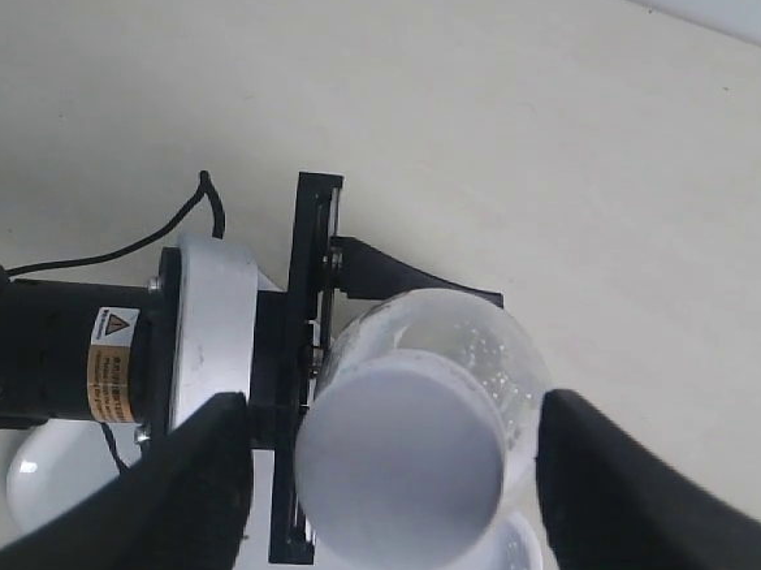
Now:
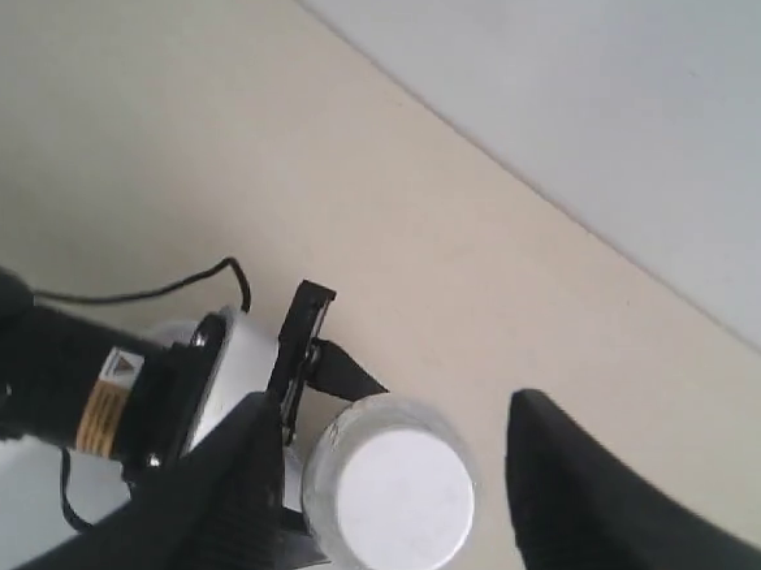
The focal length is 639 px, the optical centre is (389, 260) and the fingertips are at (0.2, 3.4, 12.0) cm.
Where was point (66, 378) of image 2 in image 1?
[57, 352]
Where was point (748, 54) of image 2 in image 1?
out of view
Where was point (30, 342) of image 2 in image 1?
[7, 323]
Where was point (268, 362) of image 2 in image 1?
[247, 290]
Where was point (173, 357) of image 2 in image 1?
[149, 305]
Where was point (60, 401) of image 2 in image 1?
[59, 378]
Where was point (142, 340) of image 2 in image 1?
[137, 290]
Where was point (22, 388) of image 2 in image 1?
[16, 375]
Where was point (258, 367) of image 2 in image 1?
[235, 298]
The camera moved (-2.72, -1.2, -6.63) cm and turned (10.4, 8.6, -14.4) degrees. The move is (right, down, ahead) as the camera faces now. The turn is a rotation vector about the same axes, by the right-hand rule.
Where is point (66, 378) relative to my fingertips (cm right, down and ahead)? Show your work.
Same point in image 1: (57, 352)
Lens distortion: small
Without the rotation = (57, 352) rotated by (-10.4, -8.6, 14.4) degrees = (-120, 377)
Disparity in x = -120 − 66 = -186 px
Pixels from centre = -120 − 389 = -509 px
Depth = (focal length × move right − pixels from centre × move ahead) ÷ disparity = (639 × (-2.72) − (-509) × (-6.63)) ÷ (-186) = (-1738.08 − 3374.67) ÷ (-186) = -5112.75 ÷ (-186) = 27.5 cm
Right of the camera ≈ -13.7 cm
Down from the camera ≈ 5.0 cm
Offset = (right, down, depth) − fingertips = (-13.7, 5.0, 27.5) − (0.2, 3.4, 12.0) = (-13.9, 1.6, 15.5) cm
Between the fingers? no
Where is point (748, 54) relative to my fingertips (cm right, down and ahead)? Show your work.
Same point in image 1: out of view, so can't triangulate
Depth by eye ≈ 27.4 cm
Right of the camera ≈ 15.2 cm
Down from the camera ≈ -8.7 cm
Offset = (right, down, depth) − fingertips = (15.2, -8.7, 27.4) − (0.2, 3.4, 12.0) = (15.0, -12.1, 15.4) cm
Between the fingers? no
